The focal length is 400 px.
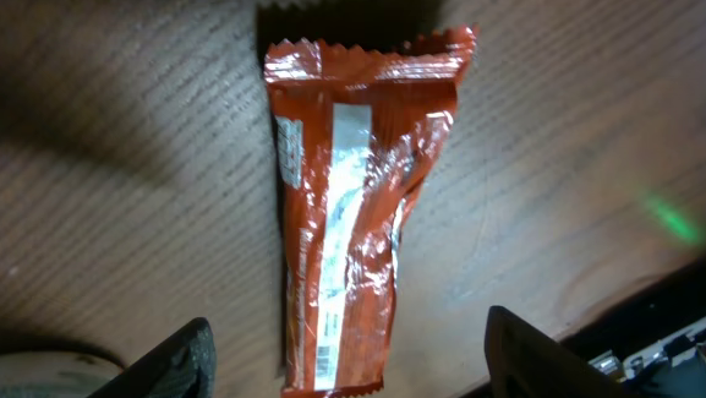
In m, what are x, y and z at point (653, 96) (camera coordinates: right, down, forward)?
(0.114, -0.039, 0.153)

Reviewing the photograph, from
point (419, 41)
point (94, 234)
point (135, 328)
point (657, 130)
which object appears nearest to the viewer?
point (419, 41)

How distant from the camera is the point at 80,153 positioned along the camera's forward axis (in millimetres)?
98

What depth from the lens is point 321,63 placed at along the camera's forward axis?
0.296 ft

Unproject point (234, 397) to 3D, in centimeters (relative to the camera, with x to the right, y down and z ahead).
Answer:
(-6.1, 10.2, 20.1)

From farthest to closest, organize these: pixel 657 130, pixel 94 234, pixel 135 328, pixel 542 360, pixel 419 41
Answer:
1. pixel 657 130
2. pixel 135 328
3. pixel 94 234
4. pixel 419 41
5. pixel 542 360

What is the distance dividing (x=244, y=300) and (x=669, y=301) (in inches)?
11.84

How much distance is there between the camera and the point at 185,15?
0.086 meters

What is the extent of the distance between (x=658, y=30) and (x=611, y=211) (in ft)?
0.310

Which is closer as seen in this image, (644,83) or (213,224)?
(213,224)

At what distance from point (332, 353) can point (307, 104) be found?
0.368 ft

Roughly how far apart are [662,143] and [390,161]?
144 millimetres

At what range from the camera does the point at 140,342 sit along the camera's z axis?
15.1 centimetres

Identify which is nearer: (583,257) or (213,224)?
(213,224)

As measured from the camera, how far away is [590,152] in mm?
164

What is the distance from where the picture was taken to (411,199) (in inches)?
4.85

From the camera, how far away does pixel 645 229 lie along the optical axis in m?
0.224

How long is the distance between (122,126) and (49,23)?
0.026 meters

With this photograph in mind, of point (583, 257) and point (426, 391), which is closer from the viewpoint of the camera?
point (583, 257)

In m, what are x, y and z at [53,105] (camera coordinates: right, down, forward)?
(-0.069, -0.021, 0.089)

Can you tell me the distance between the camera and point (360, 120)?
0.318ft

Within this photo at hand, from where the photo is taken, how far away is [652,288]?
0.290m

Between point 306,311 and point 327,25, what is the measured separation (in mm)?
96
